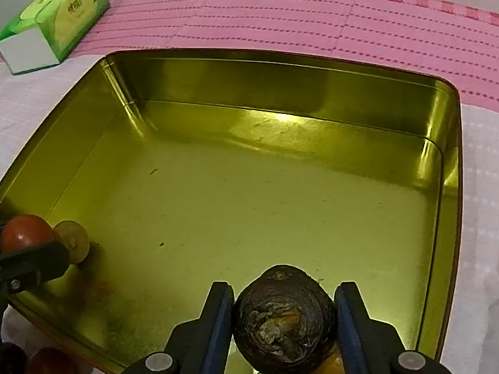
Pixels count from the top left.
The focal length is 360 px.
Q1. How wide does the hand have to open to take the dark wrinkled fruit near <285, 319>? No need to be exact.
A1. 33 mm

